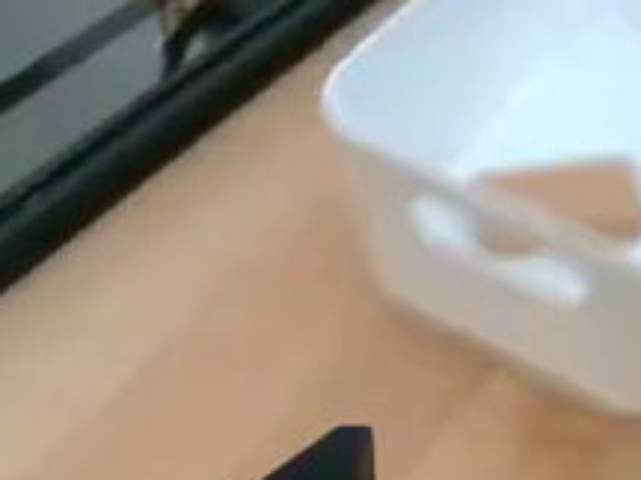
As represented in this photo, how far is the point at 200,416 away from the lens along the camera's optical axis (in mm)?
326

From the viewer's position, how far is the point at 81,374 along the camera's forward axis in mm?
343

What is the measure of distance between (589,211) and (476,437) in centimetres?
9.4

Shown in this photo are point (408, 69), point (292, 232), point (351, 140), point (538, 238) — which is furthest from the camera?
point (292, 232)

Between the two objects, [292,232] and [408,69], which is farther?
[292,232]

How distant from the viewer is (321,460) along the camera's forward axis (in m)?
0.092

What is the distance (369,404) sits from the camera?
32.1 centimetres

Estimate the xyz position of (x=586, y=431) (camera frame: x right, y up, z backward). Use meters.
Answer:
(0.087, -0.063, -0.303)

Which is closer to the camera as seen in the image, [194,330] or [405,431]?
[405,431]

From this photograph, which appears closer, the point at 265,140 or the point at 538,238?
the point at 538,238

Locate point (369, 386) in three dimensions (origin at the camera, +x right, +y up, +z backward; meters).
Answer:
(0.017, -0.050, -0.325)

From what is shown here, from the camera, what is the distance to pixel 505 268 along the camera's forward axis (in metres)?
0.284

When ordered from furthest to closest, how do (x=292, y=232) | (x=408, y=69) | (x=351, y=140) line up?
(x=292, y=232) → (x=408, y=69) → (x=351, y=140)

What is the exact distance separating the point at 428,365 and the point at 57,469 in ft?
0.410

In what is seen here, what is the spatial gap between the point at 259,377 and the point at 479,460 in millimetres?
81

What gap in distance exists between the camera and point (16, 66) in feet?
6.358

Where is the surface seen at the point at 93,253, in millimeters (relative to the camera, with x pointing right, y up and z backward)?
(-84, -6, -381)

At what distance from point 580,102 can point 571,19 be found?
0.115 ft

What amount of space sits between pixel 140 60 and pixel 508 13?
5.320ft

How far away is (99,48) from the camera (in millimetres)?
1953

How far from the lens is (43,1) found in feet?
6.808

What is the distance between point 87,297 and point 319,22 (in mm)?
162

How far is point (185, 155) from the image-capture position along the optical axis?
1.349 feet
